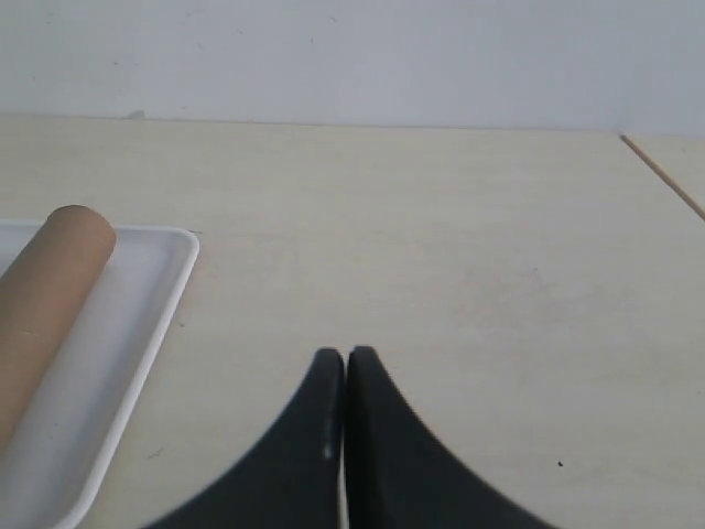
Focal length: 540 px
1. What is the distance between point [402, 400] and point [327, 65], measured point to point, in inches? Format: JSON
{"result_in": 22.4}
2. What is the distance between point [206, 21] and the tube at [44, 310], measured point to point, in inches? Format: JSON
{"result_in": 15.2}
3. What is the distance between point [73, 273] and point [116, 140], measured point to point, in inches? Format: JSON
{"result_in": 11.9}
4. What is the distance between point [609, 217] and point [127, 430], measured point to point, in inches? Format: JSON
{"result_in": 17.1}
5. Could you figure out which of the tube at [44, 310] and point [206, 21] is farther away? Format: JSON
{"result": "point [206, 21]"}
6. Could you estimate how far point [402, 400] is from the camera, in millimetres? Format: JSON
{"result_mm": 92}
